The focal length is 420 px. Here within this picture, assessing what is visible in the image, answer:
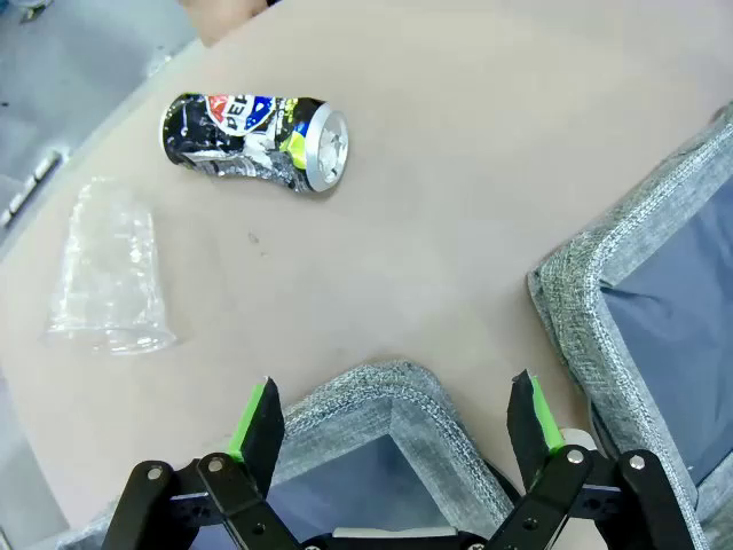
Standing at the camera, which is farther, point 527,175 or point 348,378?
point 527,175

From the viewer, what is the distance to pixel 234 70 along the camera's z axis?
0.278 m

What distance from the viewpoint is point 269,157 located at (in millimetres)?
229

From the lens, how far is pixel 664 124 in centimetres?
22.3

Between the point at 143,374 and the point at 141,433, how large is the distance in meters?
0.046

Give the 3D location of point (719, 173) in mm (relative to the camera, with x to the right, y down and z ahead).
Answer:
(240, -74, 206)

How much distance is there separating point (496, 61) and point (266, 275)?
21.0cm

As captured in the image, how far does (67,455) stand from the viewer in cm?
27.2

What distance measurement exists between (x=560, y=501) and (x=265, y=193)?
241 millimetres

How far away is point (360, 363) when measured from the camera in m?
0.240

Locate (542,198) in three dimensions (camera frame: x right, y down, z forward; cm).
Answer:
(10.3, -5.0, 23.3)

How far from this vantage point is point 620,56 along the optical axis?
232mm

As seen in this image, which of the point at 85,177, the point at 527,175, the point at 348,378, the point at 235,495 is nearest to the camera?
the point at 235,495

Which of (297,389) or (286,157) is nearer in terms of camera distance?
(286,157)

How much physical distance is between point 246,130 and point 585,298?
0.197 meters

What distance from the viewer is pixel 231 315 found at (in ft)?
0.841

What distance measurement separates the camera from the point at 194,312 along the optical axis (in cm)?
26.1
